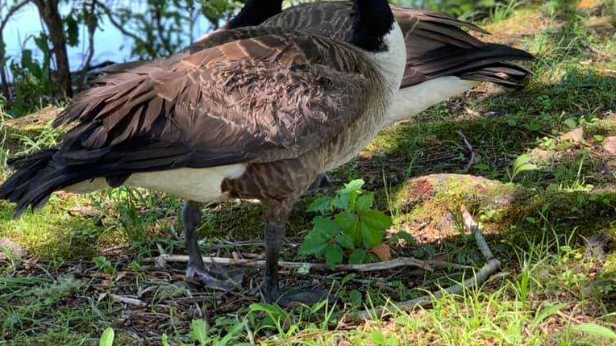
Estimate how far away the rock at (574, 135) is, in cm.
478.9
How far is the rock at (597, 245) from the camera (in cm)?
358.2
